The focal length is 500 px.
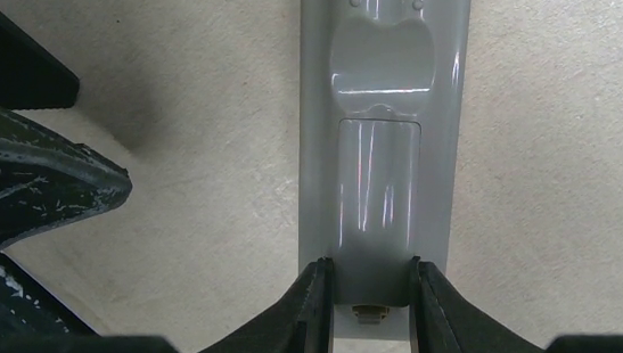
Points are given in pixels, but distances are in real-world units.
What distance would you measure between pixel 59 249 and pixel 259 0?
0.115 metres

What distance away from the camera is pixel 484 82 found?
0.156 meters

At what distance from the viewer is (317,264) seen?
0.437 feet

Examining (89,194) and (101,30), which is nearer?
(89,194)

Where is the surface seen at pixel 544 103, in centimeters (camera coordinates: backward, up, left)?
(-15.5, 2.4, -7.8)

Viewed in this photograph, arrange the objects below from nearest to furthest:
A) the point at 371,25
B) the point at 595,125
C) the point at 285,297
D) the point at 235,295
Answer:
1. the point at 285,297
2. the point at 371,25
3. the point at 595,125
4. the point at 235,295

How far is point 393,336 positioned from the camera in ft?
0.537

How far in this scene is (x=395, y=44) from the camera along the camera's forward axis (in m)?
0.134

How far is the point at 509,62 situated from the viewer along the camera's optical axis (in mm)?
153

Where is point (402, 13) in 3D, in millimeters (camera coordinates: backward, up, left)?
(-132, 45, -25)

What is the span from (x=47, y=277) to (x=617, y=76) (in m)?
0.213

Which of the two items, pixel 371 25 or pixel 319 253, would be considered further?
pixel 319 253

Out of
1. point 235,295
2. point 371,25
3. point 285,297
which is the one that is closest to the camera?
point 285,297

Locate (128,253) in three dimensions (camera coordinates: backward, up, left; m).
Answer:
(-0.189, -0.028, 0.065)

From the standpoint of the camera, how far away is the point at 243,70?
0.541 feet

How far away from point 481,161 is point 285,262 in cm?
7.9

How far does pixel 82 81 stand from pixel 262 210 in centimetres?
7.2

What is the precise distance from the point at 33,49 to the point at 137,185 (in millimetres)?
53

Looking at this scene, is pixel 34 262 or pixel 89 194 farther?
pixel 34 262

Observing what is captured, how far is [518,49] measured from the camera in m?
0.152

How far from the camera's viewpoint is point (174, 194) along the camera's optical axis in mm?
180

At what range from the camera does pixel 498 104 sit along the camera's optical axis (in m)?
0.157

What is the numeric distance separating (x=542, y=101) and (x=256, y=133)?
0.096 meters
